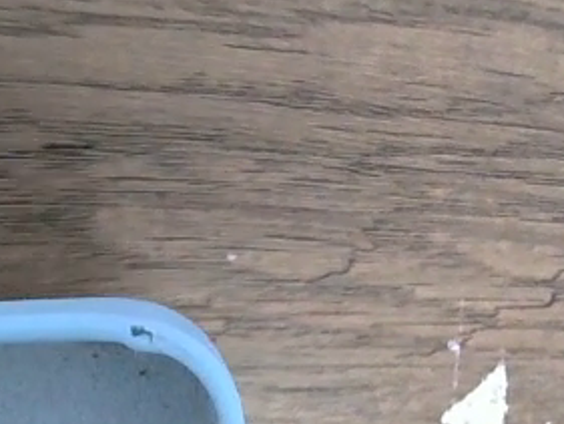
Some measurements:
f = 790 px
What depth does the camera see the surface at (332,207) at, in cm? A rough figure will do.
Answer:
14 centimetres
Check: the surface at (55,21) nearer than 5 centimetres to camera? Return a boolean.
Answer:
false
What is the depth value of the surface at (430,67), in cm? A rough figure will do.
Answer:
15 centimetres
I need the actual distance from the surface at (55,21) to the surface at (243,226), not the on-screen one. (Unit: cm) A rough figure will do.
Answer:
4 centimetres
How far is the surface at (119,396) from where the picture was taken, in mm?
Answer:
89 millimetres
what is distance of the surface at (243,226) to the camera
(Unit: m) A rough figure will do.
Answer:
0.14 metres
